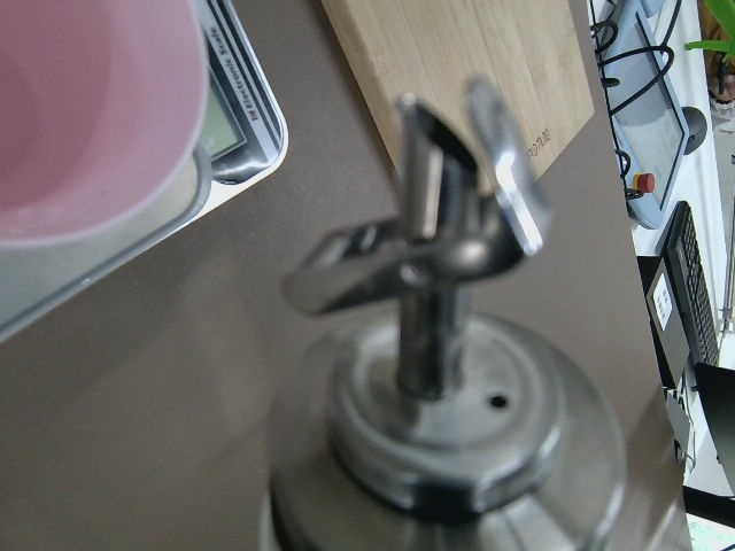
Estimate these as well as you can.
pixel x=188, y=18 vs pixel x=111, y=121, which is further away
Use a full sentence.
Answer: Seen from the camera, of pixel x=188, y=18 and pixel x=111, y=121 the further one is pixel x=111, y=121.
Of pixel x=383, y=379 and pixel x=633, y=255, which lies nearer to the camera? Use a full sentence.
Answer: Between pixel x=383, y=379 and pixel x=633, y=255, the one that comes first in depth is pixel x=383, y=379.
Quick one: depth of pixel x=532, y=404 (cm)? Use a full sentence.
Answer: Pixel x=532, y=404 is at a depth of 13.6 cm.
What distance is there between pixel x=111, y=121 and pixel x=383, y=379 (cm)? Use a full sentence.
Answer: The distance from pixel x=111, y=121 to pixel x=383, y=379 is 10.0 cm.
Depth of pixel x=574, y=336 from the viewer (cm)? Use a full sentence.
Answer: Pixel x=574, y=336 is at a depth of 51.8 cm.
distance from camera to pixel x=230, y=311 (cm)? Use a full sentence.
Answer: In this image, the depth of pixel x=230, y=311 is roughly 26.1 cm.
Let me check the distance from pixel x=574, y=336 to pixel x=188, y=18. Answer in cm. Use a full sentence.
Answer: Pixel x=574, y=336 and pixel x=188, y=18 sit about 48.3 cm from each other.
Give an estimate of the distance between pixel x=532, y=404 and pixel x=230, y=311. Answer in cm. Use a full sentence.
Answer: In the real scene, pixel x=532, y=404 and pixel x=230, y=311 are separated by 16.7 cm, point to point.
